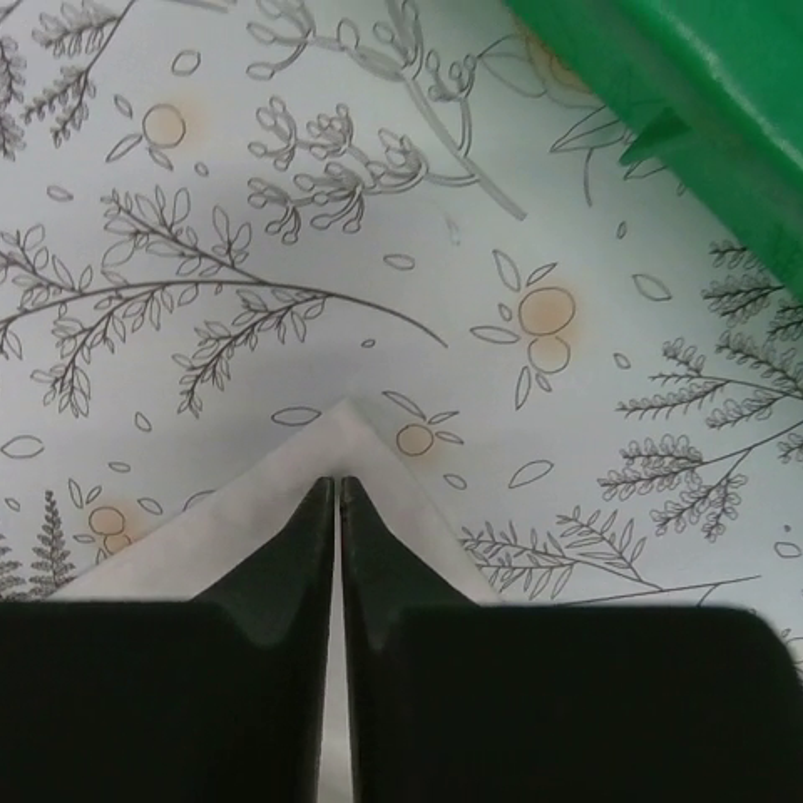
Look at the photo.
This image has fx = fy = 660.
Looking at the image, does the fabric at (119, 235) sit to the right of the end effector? Nope.
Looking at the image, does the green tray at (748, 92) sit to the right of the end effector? Yep.
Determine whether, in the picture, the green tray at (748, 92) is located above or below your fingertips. Above.
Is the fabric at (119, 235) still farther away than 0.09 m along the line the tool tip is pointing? Nope.
